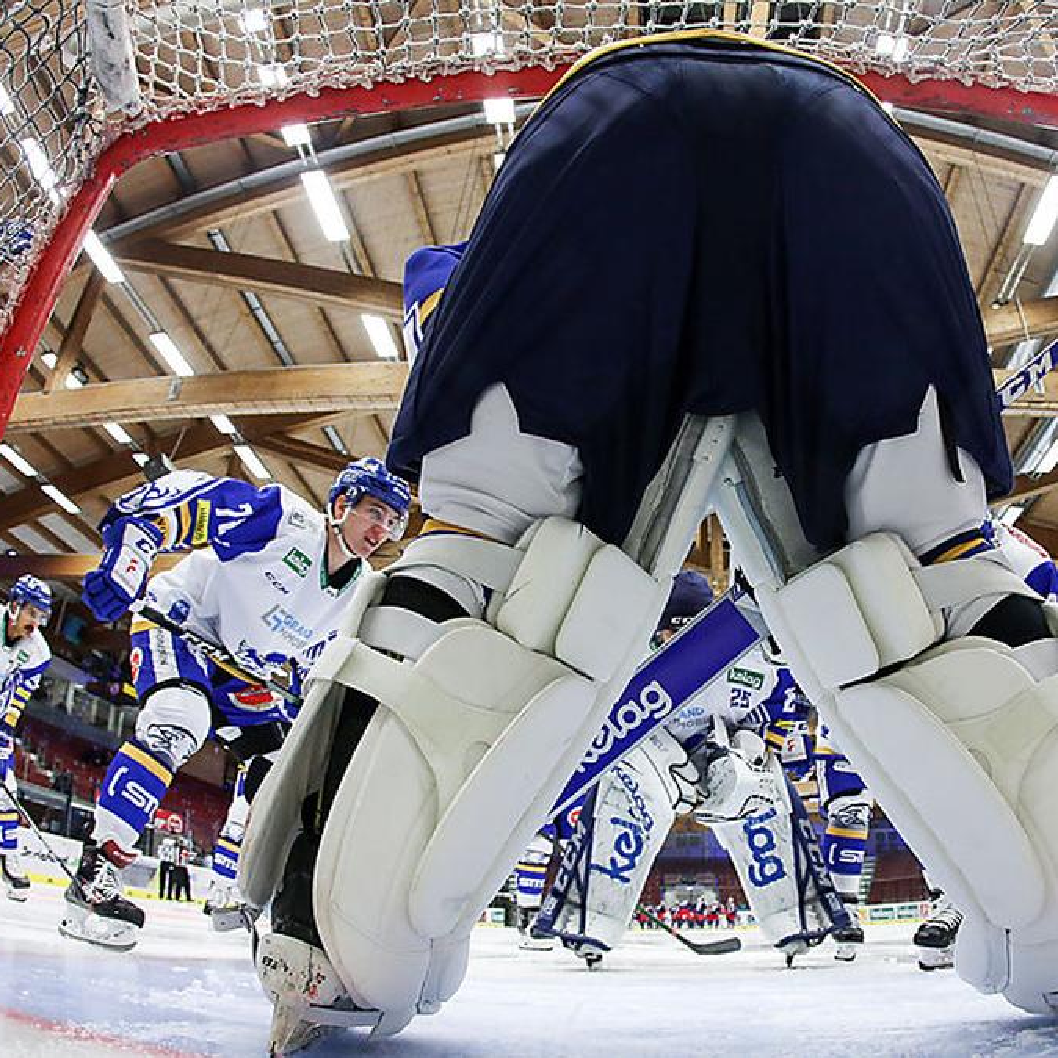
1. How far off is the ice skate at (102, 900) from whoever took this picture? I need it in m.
about 3.7m
